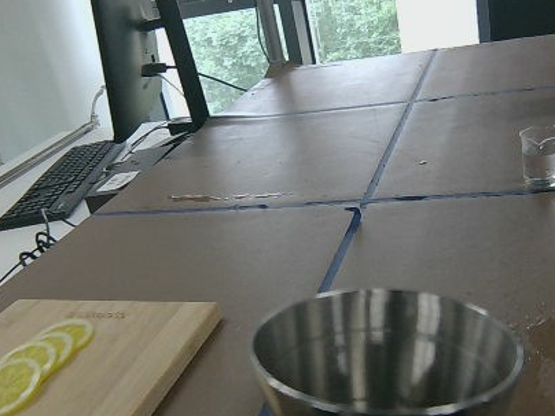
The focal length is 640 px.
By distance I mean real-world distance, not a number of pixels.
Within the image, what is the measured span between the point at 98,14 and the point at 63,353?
0.645 metres

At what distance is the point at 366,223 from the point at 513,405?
327 millimetres

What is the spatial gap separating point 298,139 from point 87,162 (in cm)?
62.4

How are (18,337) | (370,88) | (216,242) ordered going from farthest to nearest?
1. (370,88)
2. (216,242)
3. (18,337)

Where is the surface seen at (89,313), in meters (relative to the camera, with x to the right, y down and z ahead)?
(-0.180, 0.102, 0.631)

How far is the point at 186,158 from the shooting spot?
1079 mm

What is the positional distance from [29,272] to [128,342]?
11.07 inches

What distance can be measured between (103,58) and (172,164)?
0.657ft

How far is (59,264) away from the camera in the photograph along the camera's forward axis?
0.795 metres

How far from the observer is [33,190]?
137.6cm

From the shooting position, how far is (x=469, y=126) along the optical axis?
3.084ft

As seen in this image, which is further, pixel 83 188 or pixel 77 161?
pixel 77 161

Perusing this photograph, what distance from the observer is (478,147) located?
85.3 centimetres

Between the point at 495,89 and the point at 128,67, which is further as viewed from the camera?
the point at 128,67

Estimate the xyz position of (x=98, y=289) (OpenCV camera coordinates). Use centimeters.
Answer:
(-19.6, 8.9, 71.7)

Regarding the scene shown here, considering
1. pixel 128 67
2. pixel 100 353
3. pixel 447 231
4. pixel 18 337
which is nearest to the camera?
pixel 100 353

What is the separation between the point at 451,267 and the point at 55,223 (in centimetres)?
85.2

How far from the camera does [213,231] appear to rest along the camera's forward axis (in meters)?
0.789

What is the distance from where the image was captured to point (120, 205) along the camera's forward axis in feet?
3.094

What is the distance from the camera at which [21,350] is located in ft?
1.874

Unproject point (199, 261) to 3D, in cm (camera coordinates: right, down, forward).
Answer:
(-8.6, 6.0, 72.3)

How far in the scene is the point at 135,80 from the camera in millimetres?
1203
